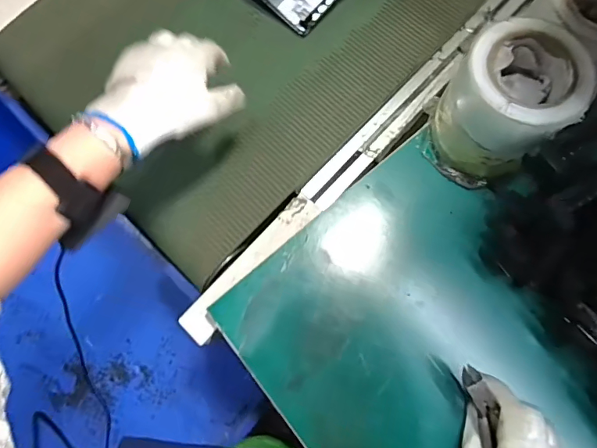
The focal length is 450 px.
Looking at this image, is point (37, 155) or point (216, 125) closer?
point (37, 155)

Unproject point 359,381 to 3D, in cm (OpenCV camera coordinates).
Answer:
(6.6, 16.5, 50.3)

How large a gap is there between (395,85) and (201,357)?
72.5cm

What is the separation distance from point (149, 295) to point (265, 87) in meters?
0.64

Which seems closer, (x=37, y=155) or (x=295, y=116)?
(x=37, y=155)

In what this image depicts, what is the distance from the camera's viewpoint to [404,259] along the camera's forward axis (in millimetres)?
529

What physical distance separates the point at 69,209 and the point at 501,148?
414 millimetres

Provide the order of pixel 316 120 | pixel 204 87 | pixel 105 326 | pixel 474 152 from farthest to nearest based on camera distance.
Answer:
pixel 105 326 → pixel 316 120 → pixel 474 152 → pixel 204 87

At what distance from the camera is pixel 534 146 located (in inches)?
17.18

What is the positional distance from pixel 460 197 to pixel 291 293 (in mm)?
232

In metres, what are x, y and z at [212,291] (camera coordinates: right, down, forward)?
(-0.104, 0.079, 0.564)

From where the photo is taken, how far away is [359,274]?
52.5 cm

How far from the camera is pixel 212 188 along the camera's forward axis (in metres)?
0.59

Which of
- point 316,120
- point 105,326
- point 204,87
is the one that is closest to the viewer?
point 204,87

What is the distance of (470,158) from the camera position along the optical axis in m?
0.49

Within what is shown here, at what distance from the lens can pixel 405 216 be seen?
1.752 feet

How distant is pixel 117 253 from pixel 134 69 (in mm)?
710

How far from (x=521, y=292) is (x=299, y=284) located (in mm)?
251

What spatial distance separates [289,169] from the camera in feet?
1.90

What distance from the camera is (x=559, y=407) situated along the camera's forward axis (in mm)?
526

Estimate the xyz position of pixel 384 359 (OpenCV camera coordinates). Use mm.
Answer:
(94, 144, 507)

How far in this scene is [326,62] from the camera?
23.44 inches

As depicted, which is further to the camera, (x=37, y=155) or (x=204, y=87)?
(x=204, y=87)
